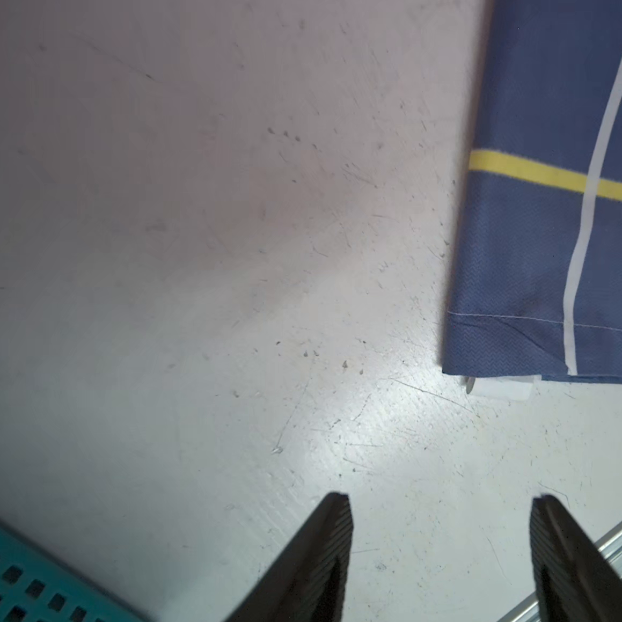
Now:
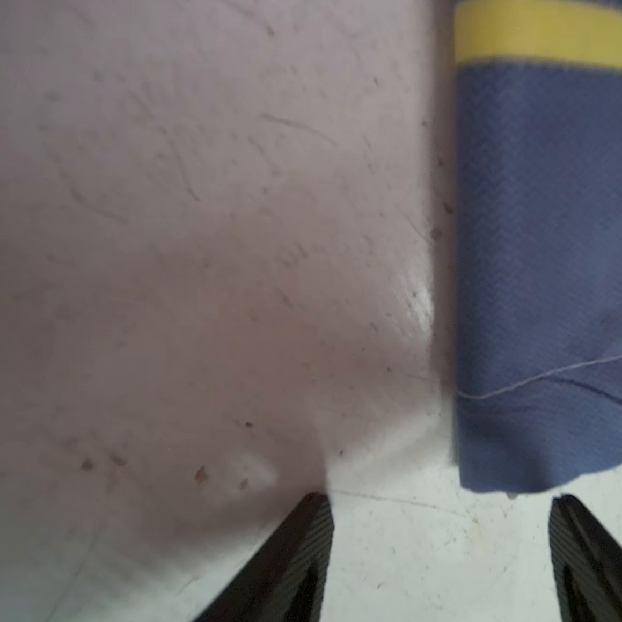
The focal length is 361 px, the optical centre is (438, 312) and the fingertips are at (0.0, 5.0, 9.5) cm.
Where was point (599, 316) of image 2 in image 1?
[526, 295]
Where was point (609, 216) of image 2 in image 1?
[531, 244]
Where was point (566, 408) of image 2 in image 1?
[501, 335]
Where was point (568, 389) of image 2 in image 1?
[503, 326]
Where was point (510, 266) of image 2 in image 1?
[479, 250]
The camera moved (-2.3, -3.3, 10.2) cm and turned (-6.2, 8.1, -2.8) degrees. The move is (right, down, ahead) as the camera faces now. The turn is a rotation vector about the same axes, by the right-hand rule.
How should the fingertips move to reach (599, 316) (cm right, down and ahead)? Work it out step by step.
Match in image 1: (526, 295)
Lens distortion: small
With the camera's turn undone = (526, 295) rotated by (6.2, -8.1, 2.8) degrees = (476, 259)
Disparity in x = 476 - 599 = -123 px
Pixels from centre = 476 - 438 = 38 px
Depth = (focal length × move right - pixels from centre × move ahead) / disparity = (361 × (-2.3) - 38 × 10.2) / (-123) = (-830.3 - 387.6) / (-123) = -1217.9 / (-123) = 9.9 cm
Right of the camera = (x - centre x) × depth / focal length = (599 - 438) × 9.9 / 361 = 4.4 cm
Down from the camera = (y - centre y) × depth / focal length = (316 - 312) × 9.9 / 361 = 0.1 cm
Offset = (right, down, depth) - fingertips = (4.4, 0.1, 9.9) - (0.0, 5.0, 9.5) = (4.4, -4.9, 0.4) cm
Between the fingers? no
